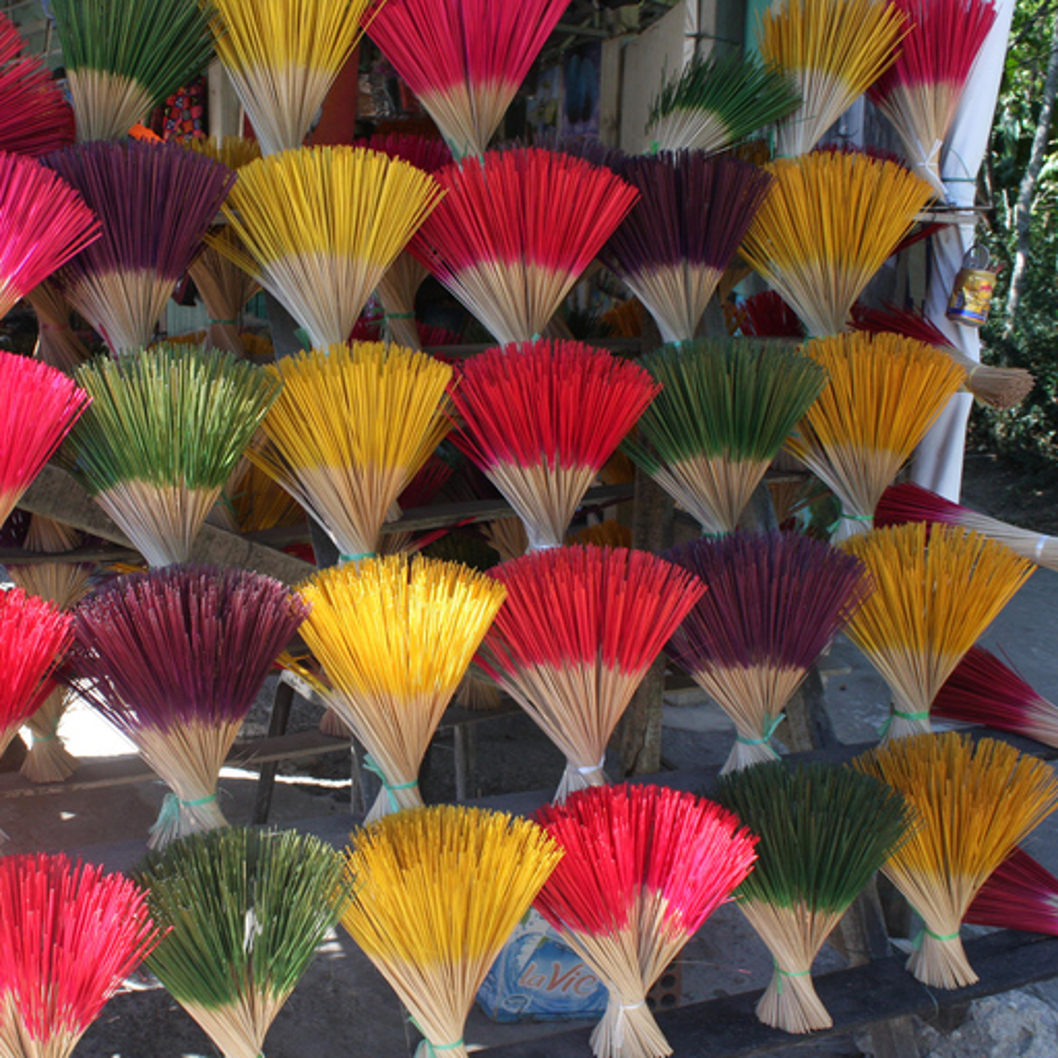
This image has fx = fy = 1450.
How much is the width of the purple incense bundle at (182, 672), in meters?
0.257 meters.
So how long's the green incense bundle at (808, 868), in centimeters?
36.2 centimeters.
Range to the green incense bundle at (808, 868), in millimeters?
1943 millimeters.
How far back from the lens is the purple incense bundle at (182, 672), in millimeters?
1893 millimeters.
